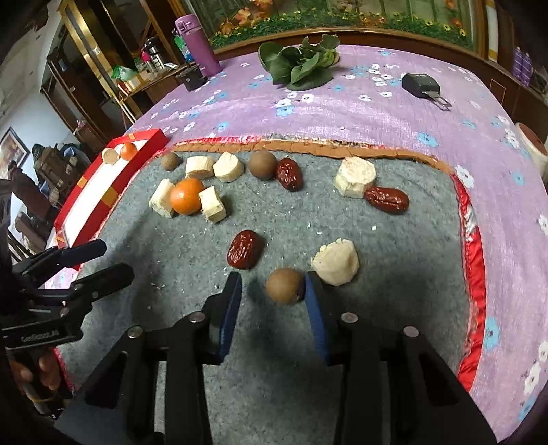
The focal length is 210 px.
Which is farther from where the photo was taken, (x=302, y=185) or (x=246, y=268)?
(x=302, y=185)

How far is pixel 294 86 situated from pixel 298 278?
0.951ft

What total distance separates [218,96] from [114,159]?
25.4 centimetres

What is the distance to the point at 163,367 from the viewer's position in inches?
4.54

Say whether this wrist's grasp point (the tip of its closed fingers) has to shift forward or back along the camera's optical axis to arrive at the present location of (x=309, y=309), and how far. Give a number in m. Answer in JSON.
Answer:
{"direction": "back", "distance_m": 0.028}

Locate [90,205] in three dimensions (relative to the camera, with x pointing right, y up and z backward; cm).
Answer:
(-34.0, 3.8, -28.6)

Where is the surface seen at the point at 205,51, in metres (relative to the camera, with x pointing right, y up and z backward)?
(-0.186, 0.490, -0.418)

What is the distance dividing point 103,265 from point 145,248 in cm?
7.8

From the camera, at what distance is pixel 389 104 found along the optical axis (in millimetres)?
203

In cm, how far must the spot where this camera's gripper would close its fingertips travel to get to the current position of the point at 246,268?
2.1

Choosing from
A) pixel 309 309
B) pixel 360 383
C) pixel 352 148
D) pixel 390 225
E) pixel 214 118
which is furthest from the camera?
pixel 214 118

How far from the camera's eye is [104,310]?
0.154 metres

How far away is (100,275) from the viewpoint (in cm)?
10.7

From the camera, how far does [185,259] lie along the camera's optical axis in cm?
16.0

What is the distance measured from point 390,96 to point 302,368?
1.038 feet

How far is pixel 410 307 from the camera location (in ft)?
0.318

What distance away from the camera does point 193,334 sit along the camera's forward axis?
68mm

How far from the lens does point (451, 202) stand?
0.110 meters

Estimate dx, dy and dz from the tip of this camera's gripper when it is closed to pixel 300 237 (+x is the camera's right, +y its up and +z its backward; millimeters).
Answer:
(18, 29, -14)

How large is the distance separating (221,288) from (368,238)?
0.105 m

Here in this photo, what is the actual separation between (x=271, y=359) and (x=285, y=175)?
0.419 ft

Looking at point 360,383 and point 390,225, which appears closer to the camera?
point 360,383

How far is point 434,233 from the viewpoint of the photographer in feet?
0.365

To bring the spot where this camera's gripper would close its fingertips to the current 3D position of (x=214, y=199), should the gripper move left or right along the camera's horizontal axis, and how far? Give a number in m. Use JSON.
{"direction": "left", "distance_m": 0.044}

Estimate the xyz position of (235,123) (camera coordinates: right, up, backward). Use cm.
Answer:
(-5.0, 13.9, -25.9)

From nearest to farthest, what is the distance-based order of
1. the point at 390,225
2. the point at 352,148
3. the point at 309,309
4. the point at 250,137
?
1. the point at 309,309
2. the point at 390,225
3. the point at 352,148
4. the point at 250,137

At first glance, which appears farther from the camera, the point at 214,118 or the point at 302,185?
the point at 214,118
